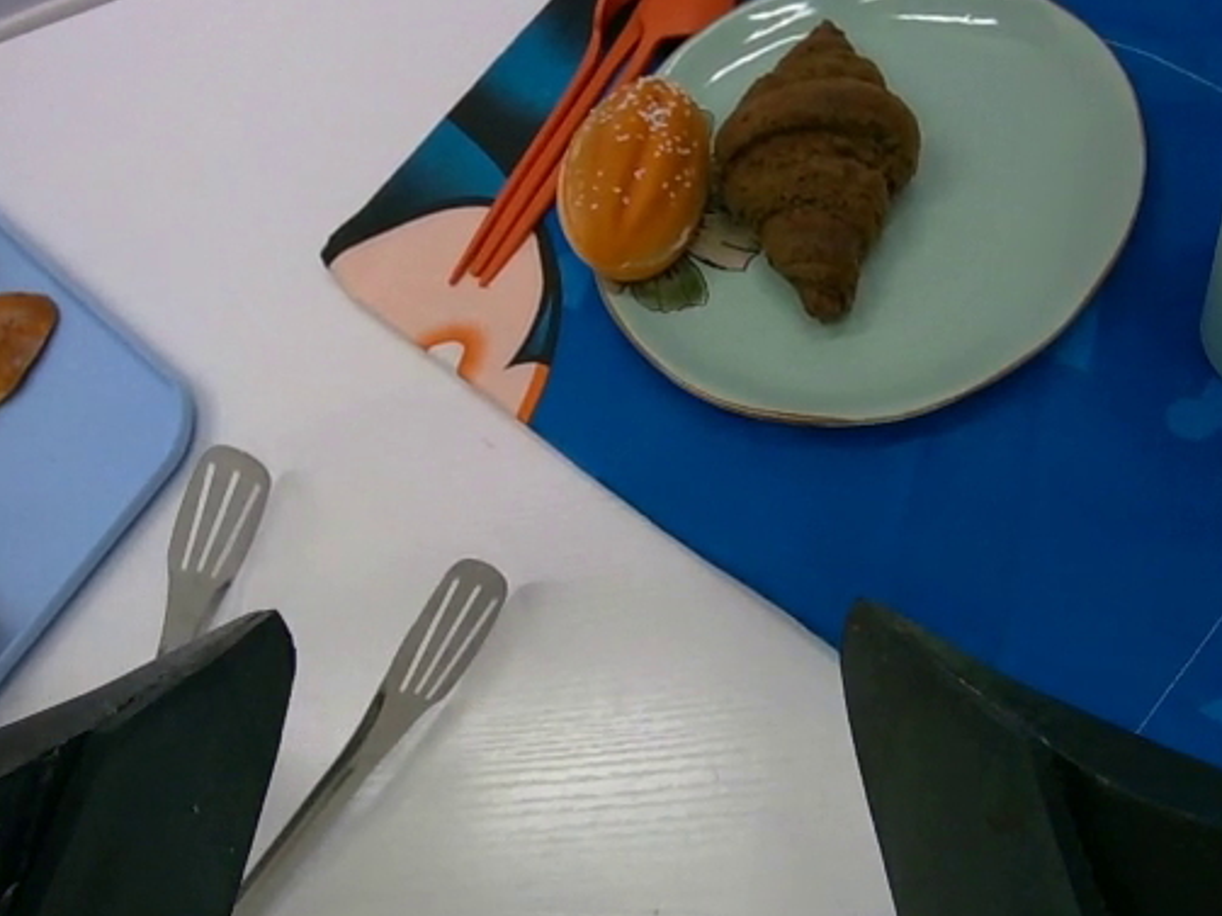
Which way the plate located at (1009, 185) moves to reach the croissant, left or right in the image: left.
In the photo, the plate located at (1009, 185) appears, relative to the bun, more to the right.
